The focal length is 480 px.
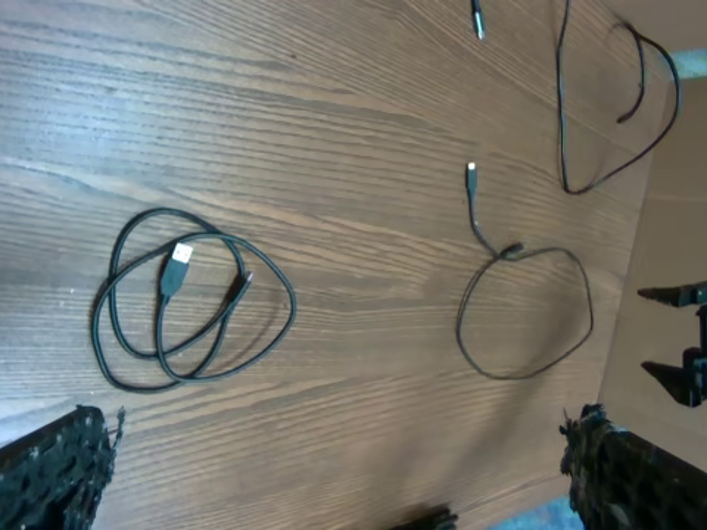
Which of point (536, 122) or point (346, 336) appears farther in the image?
point (536, 122)

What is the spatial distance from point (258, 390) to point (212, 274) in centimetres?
12.2

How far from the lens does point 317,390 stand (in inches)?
19.17

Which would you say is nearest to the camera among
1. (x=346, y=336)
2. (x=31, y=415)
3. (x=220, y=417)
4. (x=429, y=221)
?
(x=31, y=415)

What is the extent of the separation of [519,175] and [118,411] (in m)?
0.53

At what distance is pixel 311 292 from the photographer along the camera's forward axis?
1.510 ft

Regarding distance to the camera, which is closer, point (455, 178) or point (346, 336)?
point (346, 336)

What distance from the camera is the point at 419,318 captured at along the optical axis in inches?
22.08

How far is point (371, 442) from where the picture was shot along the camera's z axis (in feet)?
1.80

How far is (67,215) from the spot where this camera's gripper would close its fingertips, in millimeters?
307

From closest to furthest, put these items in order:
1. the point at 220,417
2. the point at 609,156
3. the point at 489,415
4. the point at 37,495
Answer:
the point at 37,495 → the point at 220,417 → the point at 489,415 → the point at 609,156

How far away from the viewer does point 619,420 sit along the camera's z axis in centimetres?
88.0

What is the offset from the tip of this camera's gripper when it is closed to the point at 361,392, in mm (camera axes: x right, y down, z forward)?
(11, 105, 429)

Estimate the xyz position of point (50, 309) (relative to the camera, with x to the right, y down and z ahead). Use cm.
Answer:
(-21.0, 3.1, 32.7)

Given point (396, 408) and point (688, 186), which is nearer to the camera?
point (396, 408)

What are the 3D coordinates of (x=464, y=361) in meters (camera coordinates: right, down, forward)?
(0.146, 0.126, 0.630)

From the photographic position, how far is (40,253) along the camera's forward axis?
318 mm

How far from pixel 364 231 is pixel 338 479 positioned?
0.28 meters

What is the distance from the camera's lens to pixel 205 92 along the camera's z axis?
0.37 m

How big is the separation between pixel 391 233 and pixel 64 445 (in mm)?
445

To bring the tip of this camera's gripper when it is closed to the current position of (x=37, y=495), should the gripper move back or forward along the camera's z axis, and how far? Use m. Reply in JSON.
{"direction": "back", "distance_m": 0.021}

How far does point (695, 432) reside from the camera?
79.1 cm

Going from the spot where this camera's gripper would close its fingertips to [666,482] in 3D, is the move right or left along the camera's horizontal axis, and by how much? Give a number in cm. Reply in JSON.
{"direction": "right", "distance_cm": 4.8}

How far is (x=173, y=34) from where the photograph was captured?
0.34 meters

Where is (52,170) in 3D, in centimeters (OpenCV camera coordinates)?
(-20.1, -6.3, 31.4)

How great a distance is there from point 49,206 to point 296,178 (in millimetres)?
195

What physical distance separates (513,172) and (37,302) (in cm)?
53.9
